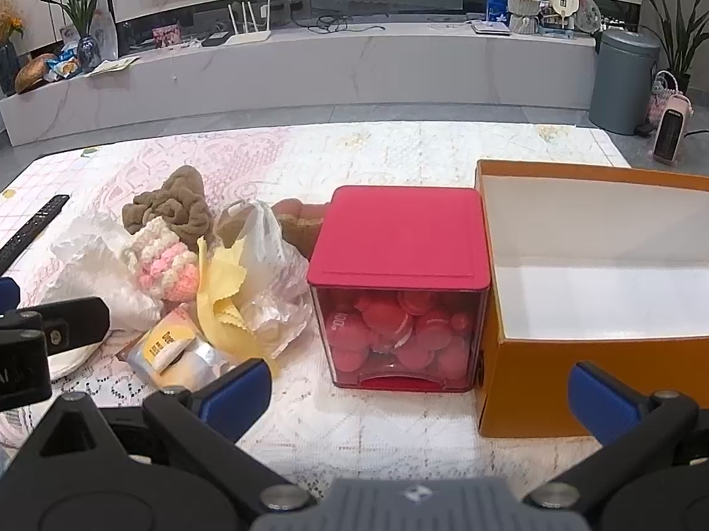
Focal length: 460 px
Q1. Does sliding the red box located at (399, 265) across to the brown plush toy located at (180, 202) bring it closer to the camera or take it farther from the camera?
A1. farther

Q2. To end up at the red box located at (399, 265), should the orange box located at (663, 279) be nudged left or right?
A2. left

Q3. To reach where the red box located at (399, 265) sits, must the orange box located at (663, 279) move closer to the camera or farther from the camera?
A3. closer

